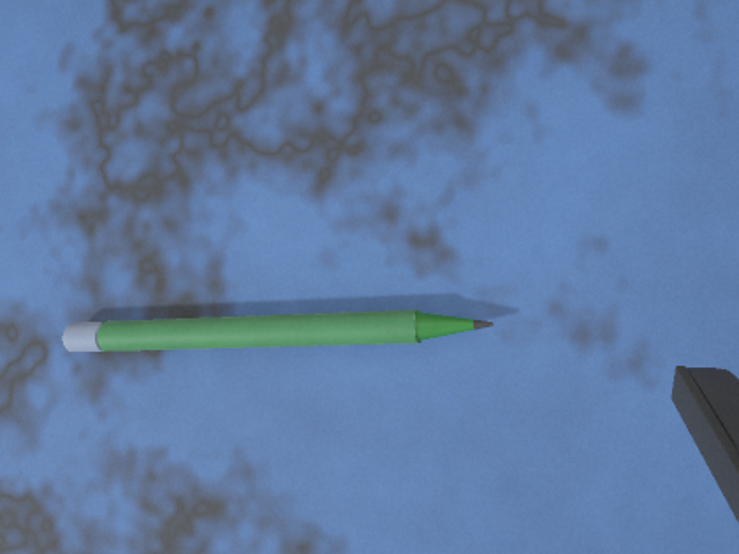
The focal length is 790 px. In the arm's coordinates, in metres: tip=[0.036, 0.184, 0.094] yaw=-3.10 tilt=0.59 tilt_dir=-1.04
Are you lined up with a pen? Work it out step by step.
Pen: pixel (266, 331)
Going straight down, the gripper lands at: (516, 329)
Error right in the image: about -0.077 m
Error up in the image: about 0.000 m
Image right, in the arm's axes = (cos(yaw), sin(yaw)) = (cos(-3.10), sin(-3.10)) = (-0.999, -0.042)
Image up, in the arm's axes = (-sin(yaw), cos(yaw)) = (0.042, -0.999)
Move = error right * image right + error up * image up = -0.077 * (-0.999, -0.042) + 0.000 * (0.042, -0.999) = (0.077, 0.003) m
Target = tip + move = (0.036, 0.184) + (0.077, 0.003) = (0.113, 0.187) m
Distance to move = sqrt(0.077^2 + 0.003^2) = 0.077 m
Lined up (within 0.02 m)? 0.077 >= 0.02, so no
